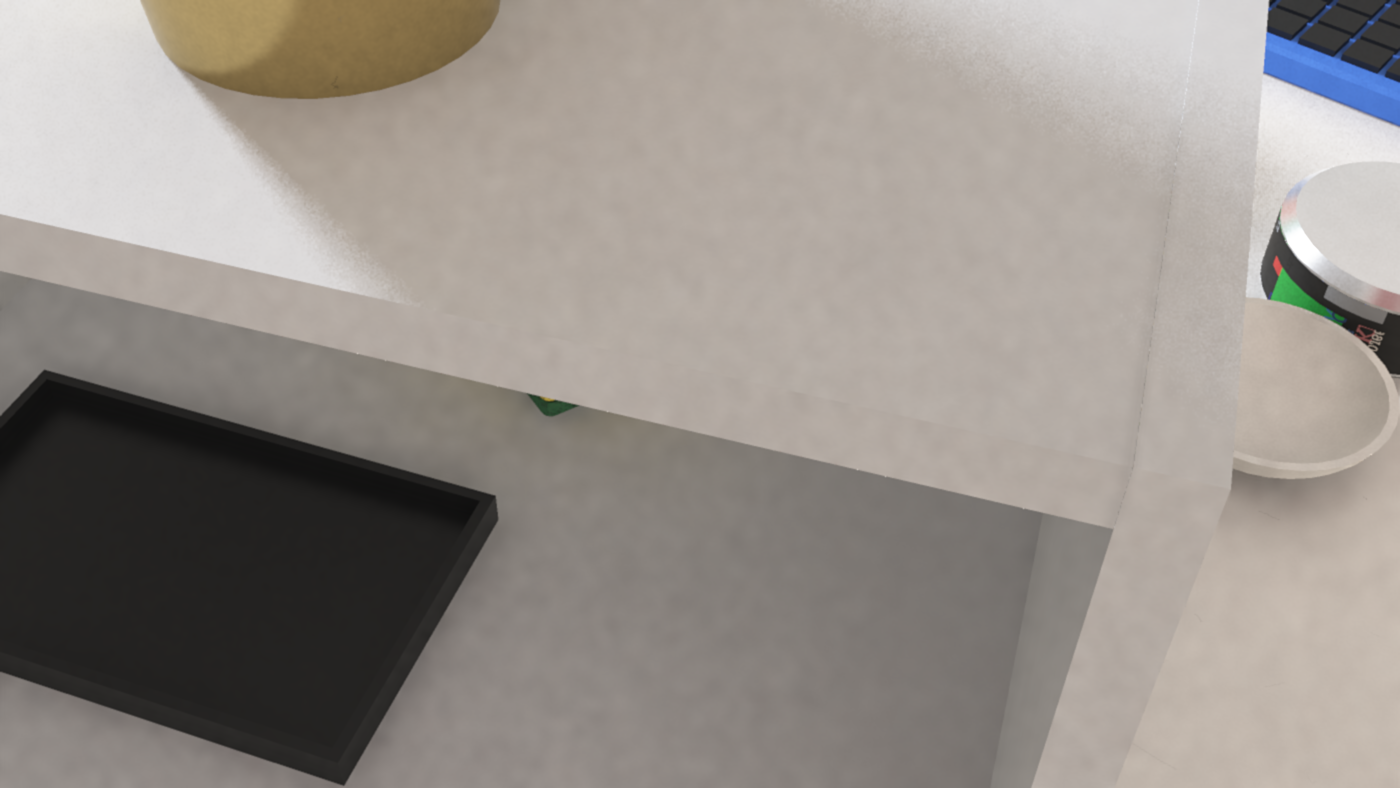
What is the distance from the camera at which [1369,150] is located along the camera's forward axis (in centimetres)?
62.0

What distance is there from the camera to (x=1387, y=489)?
19.24 inches

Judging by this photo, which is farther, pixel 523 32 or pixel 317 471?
pixel 317 471

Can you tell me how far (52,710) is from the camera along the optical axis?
40.8 cm

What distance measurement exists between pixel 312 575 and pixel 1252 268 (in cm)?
35.2

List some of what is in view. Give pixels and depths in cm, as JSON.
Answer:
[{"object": "tray", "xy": [220, 571], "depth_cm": 43.8}]

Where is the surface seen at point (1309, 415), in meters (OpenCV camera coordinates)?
(0.200, 0.007, 0.506)

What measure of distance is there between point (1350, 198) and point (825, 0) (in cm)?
33.9

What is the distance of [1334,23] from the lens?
65.7 centimetres

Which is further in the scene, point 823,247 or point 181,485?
point 181,485

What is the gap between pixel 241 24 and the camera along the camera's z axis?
0.770ft

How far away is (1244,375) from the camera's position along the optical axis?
51.9cm

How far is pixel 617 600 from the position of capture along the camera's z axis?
43.7 centimetres

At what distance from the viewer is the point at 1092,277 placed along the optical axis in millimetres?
217

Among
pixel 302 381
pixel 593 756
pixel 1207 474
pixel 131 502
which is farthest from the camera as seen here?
pixel 302 381

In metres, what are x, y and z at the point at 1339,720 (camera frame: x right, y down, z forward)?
(0.177, 0.090, 0.427)

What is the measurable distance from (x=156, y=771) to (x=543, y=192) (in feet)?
0.785

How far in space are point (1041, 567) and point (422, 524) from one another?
179mm
